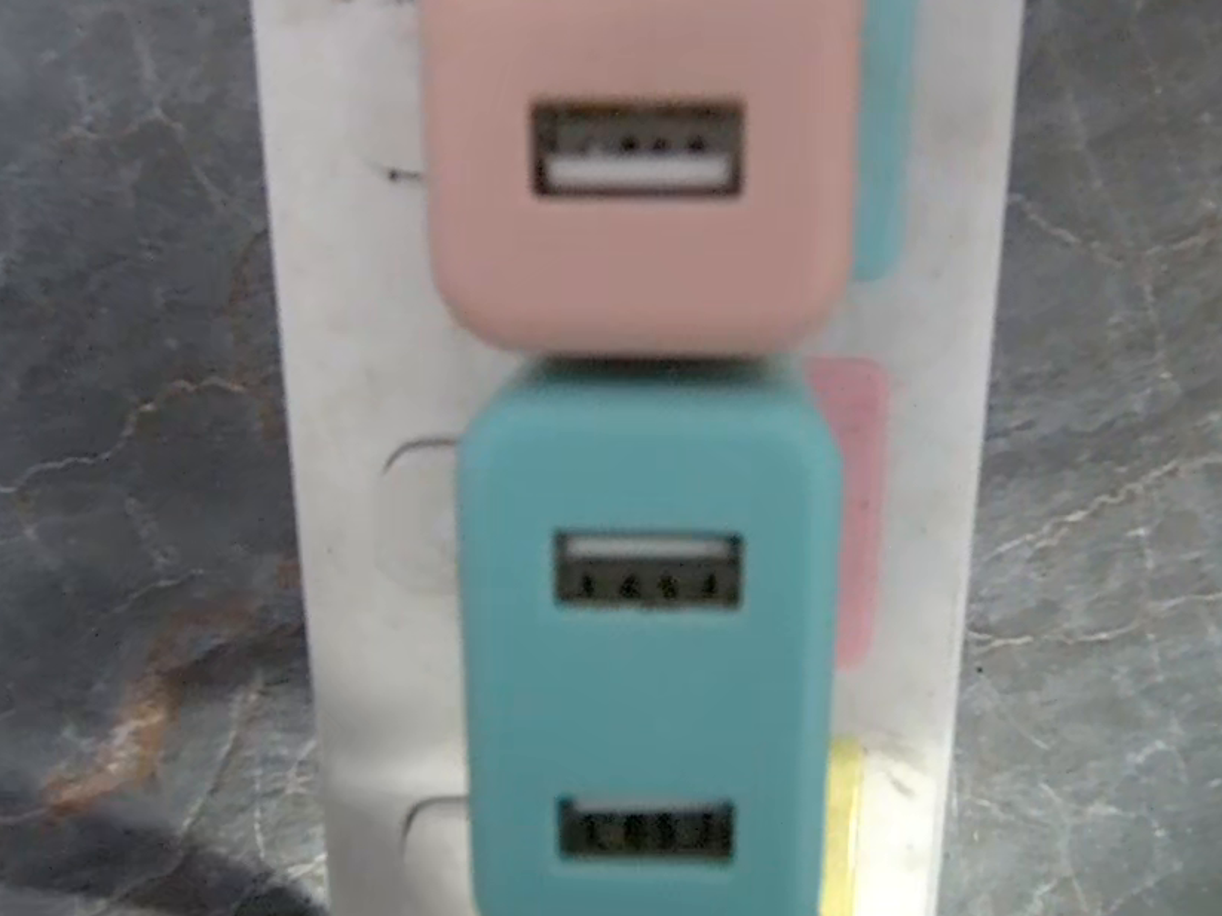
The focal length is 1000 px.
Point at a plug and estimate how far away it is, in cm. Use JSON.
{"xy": [651, 487], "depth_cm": 6.5}
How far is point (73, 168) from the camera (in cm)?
13.2
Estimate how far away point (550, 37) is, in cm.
5.9
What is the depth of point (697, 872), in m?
0.072
